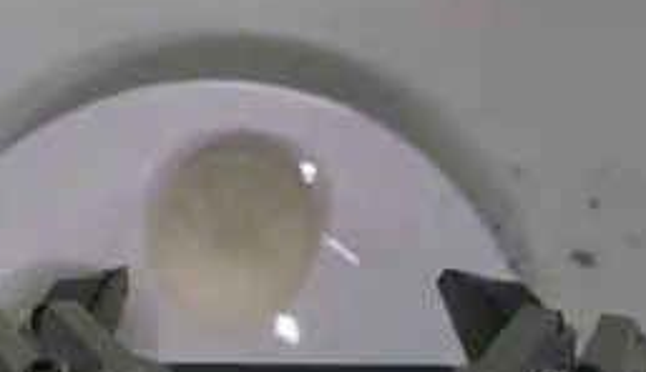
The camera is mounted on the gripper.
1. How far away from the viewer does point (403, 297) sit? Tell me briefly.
The depth of point (403, 297) is 418 mm.
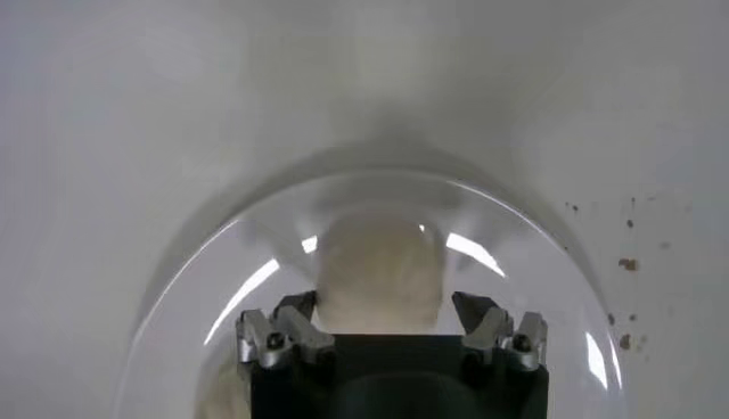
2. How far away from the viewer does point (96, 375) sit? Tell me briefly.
The depth of point (96, 375) is 235 mm.
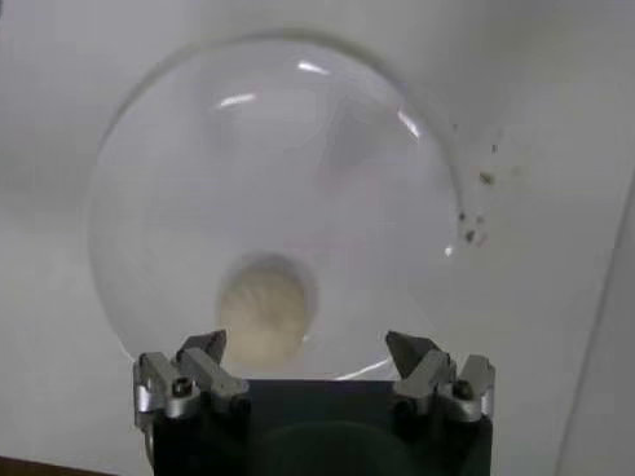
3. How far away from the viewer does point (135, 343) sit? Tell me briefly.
The depth of point (135, 343) is 341 mm.
